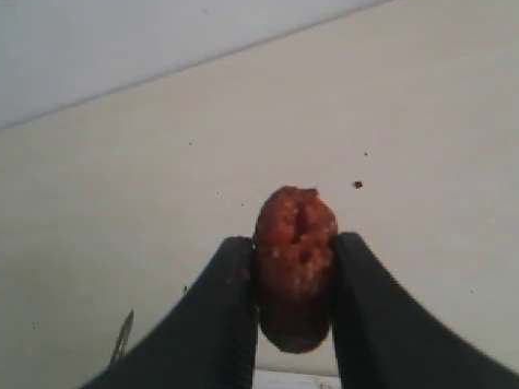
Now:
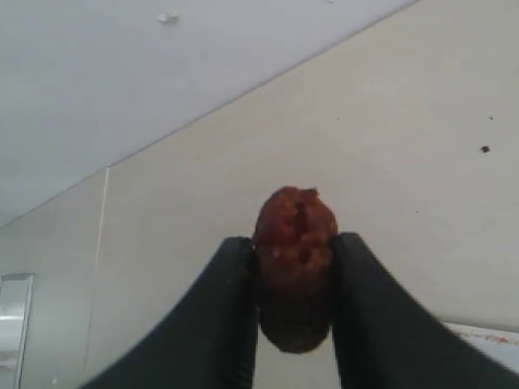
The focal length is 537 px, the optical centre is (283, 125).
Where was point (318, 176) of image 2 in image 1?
[156, 205]
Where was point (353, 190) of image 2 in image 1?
[200, 223]
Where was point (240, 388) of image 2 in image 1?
on the gripper
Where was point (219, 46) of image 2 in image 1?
[56, 37]
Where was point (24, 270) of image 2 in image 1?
out of view
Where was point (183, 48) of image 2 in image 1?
[7, 30]
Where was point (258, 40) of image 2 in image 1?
[109, 40]
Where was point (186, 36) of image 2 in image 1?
[18, 15]
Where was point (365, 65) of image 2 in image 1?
[228, 89]
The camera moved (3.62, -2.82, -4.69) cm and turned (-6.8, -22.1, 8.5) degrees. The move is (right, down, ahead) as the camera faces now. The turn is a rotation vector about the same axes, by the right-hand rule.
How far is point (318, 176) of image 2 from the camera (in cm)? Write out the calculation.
Same point in image 1: (156, 205)
Lens distortion: small
Corrected for the turn = (156, 205) rotated by (6.8, 22.1, -8.5) degrees = (374, 142)
Shift in x = 374 - 318 = 56 px
Pixels from centre = 374 - 283 = 91 px
Depth = (focal length · move right - pixels from centre · move ahead) / shift = (537 · 3.62 - 91 · (-4.69)) / 56 = (1943.94 - (-426.79)) / 56 = 2370.73 / 56 = 42.3 cm
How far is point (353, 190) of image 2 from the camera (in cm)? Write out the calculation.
Same point in image 1: (200, 223)
Lens distortion: small
Corrected for the turn = (200, 223) rotated by (6.8, 22.1, -8.5) degrees = (420, 155)
Shift in x = 420 - 353 = 67 px
Pixels from centre = 420 - 283 = 137 px
Depth = (focal length · move right - pixels from centre · move ahead) / shift = (537 · 3.62 - 137 · (-4.69)) / 67 = (1943.94 - (-642.53)) / 67 = 2586.47 / 67 = 38.6 cm
